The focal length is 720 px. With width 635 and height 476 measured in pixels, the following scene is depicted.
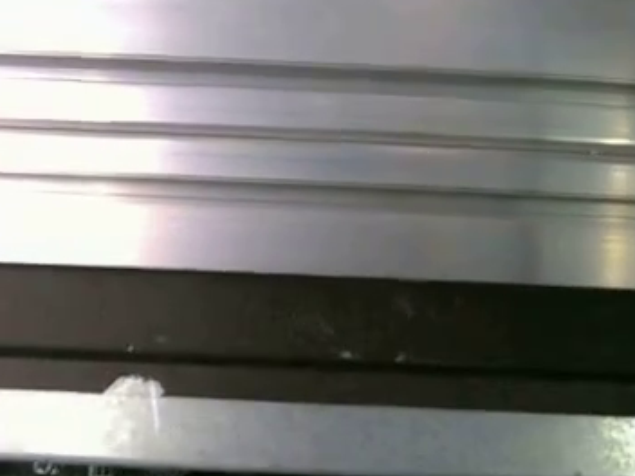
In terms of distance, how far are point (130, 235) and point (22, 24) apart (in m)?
0.079

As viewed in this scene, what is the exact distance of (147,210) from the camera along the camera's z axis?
253mm

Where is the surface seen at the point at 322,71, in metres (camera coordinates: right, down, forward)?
(0.002, -0.056, 0.250)

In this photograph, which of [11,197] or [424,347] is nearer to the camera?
[424,347]

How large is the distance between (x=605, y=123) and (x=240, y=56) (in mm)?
127

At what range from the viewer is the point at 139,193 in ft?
0.833

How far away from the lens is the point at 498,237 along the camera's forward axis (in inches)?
9.74

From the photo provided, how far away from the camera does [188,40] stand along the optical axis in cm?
25.2

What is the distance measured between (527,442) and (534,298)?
13mm

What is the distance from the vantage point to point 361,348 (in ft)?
0.211

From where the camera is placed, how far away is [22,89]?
253 millimetres

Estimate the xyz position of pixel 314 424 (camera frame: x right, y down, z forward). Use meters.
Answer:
(0.000, 0.017, 0.065)

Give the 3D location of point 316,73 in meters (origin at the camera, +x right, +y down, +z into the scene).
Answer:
(0.000, -0.056, 0.251)

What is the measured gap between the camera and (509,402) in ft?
0.210

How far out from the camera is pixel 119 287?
66mm

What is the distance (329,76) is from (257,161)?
0.038 meters

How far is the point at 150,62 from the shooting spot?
0.831ft

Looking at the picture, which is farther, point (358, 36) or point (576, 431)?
point (358, 36)

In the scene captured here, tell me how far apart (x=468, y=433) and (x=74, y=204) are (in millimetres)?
215

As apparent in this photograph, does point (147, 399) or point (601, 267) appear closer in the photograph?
point (147, 399)
